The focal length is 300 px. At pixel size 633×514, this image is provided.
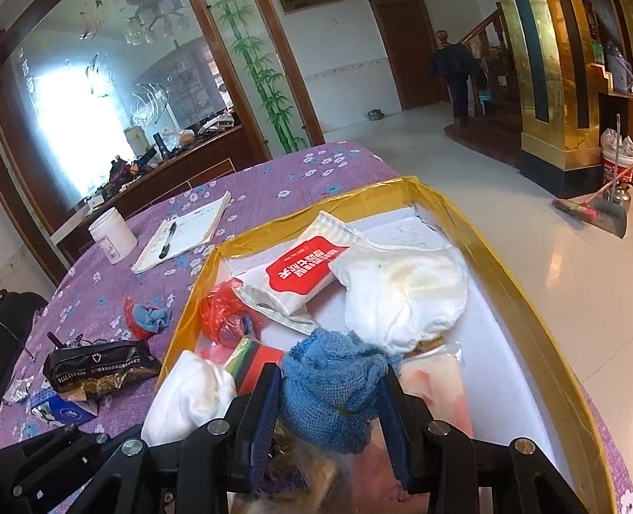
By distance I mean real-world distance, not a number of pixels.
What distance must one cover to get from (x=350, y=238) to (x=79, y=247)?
1635 millimetres

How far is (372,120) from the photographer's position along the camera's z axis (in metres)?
4.15

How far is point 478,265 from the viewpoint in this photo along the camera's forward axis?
0.593ft

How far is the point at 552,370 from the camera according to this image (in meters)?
0.10

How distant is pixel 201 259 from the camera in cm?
40.9

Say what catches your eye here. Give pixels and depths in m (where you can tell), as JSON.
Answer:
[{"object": "broom", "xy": [586, 210]}, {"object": "blue cloth", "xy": [330, 385], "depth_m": 0.101}, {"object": "yellow-edged box", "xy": [515, 314], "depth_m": 0.133}]

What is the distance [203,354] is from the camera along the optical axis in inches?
9.07

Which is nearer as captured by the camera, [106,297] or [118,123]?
[106,297]

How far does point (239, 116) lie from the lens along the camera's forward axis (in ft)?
3.67

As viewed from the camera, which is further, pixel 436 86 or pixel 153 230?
pixel 436 86

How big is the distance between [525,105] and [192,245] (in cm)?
212.7

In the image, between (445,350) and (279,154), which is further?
(279,154)

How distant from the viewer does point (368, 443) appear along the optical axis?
0.10m

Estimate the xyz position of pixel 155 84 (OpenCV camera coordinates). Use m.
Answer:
(-0.752, -0.839, 1.071)

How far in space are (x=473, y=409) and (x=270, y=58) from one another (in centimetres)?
143.6

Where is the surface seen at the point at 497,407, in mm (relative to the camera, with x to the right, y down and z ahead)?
(96, 77, 120)

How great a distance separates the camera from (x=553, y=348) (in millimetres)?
95

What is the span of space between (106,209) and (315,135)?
1.04m
